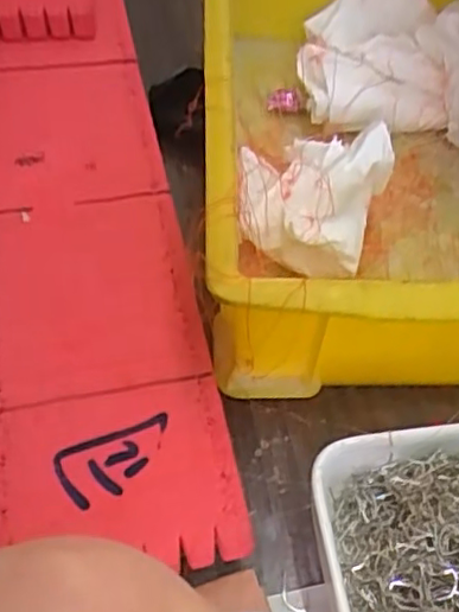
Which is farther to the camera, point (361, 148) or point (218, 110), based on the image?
point (361, 148)

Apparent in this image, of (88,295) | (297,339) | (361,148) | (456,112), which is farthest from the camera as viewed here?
(456,112)

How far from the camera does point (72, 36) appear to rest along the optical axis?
39.4 cm

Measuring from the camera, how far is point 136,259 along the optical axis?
30.2cm

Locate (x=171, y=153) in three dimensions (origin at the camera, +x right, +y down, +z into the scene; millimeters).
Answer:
(-27, -73, 376)

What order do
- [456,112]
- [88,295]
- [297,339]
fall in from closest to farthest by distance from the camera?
[297,339], [88,295], [456,112]

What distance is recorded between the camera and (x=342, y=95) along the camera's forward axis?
1.190 feet

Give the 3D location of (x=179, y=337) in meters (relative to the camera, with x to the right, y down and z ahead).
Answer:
(-0.018, 0.012, 0.279)

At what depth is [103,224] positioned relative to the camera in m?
0.315

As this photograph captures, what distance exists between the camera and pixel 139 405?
0.856 ft

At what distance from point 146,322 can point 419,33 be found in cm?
21.5

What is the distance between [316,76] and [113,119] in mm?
104

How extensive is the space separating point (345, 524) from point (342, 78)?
0.725 feet

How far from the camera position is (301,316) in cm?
23.3

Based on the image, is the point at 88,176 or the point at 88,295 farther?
the point at 88,176

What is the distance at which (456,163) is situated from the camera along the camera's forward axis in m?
0.367

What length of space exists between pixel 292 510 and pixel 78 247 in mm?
136

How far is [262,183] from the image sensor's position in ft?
1.013

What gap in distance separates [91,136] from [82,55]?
6.4 cm

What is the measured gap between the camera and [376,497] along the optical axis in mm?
249

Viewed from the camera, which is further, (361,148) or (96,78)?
(96,78)

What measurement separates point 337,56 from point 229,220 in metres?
0.159

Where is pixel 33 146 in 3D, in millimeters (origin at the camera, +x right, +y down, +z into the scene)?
(-82, -66, 334)
